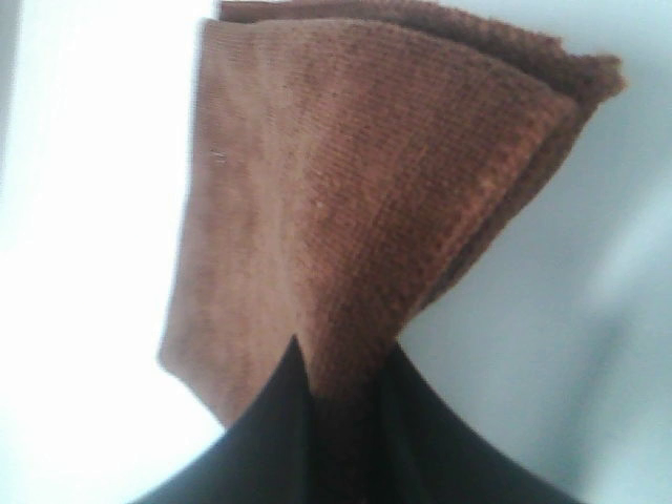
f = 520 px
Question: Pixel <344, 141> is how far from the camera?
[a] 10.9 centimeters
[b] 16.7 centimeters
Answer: a

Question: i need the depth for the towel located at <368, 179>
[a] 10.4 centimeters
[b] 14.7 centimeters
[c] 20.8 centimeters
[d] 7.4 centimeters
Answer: a

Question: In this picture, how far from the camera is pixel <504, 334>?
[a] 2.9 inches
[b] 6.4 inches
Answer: b

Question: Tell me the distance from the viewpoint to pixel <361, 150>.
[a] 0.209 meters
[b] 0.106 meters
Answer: b

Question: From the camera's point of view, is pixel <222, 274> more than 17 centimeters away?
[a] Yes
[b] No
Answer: a

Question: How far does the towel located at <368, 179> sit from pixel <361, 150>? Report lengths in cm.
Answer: 0.6 centimeters.

